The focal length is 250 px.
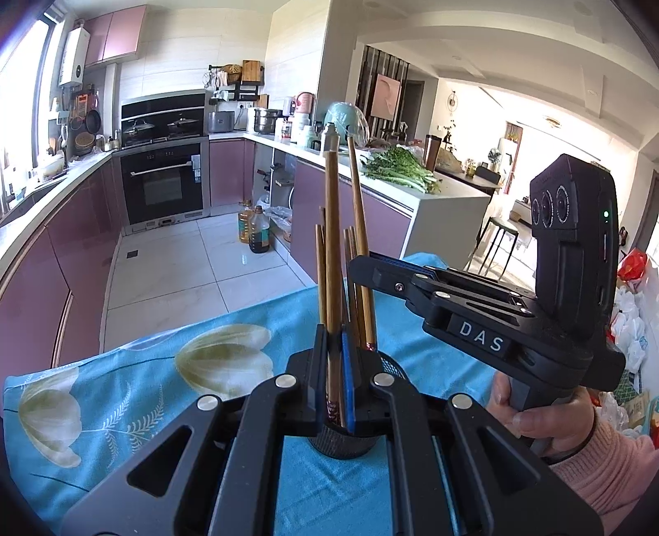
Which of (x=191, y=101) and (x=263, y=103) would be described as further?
(x=263, y=103)

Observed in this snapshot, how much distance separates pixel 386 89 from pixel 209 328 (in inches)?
158.02

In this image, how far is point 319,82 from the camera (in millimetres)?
1476

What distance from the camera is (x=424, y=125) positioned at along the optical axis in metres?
3.87

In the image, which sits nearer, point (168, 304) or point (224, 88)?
point (168, 304)

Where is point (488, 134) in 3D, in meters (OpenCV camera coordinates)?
(3.648, -3.081, 4.528)

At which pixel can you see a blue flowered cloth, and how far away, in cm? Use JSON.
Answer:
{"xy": [136, 396], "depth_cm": 21.8}

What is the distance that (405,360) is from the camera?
0.35 metres

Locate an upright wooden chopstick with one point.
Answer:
(333,248)

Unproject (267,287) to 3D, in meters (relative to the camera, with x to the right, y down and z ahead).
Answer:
(-0.413, 0.133, 1.578)

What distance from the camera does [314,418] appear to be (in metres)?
0.07

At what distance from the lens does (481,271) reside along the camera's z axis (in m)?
2.53

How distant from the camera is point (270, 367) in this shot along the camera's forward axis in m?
0.32

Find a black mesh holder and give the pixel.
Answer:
(342,443)

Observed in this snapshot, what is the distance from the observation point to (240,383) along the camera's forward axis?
28.8 cm

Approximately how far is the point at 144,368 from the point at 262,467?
326mm

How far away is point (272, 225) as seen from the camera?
1.88 m

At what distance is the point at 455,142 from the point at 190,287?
5.03 metres

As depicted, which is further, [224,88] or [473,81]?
[473,81]

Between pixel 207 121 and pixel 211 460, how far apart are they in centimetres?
267.8

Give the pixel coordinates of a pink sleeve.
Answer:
(593, 466)
